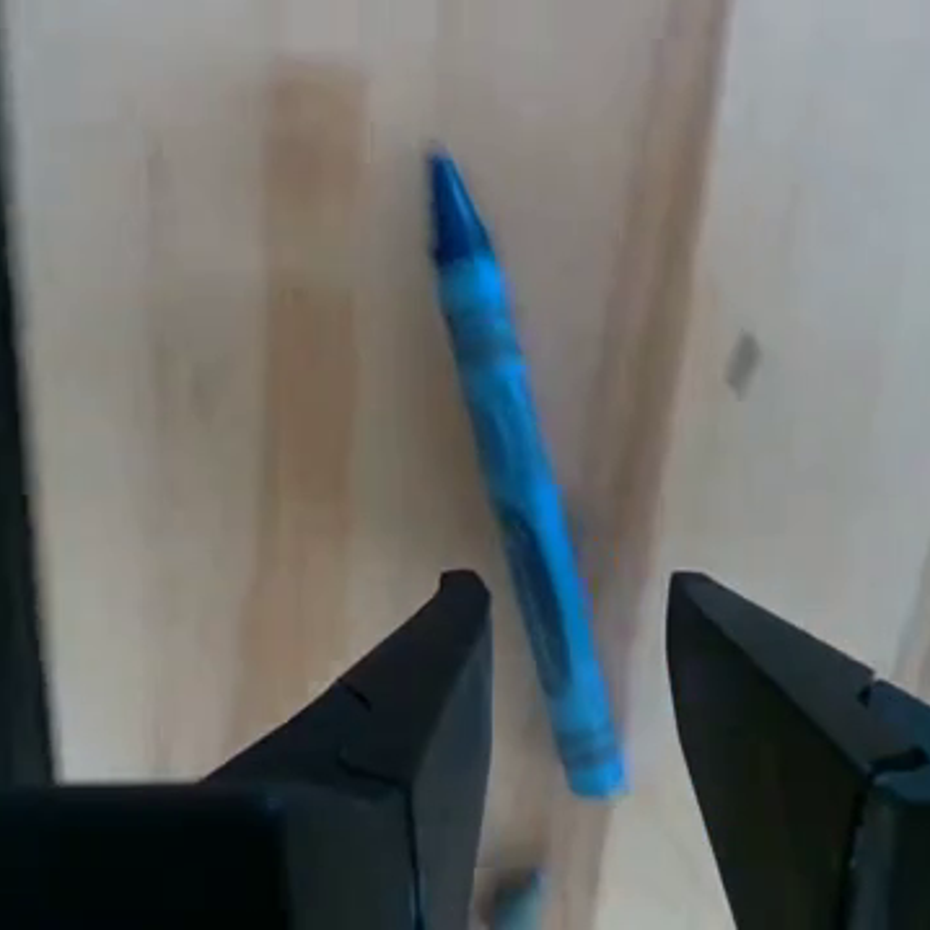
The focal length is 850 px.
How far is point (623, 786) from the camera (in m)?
0.13
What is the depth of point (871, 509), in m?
0.11
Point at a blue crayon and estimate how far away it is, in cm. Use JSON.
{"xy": [527, 501], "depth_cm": 11.5}
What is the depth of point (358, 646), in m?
0.13
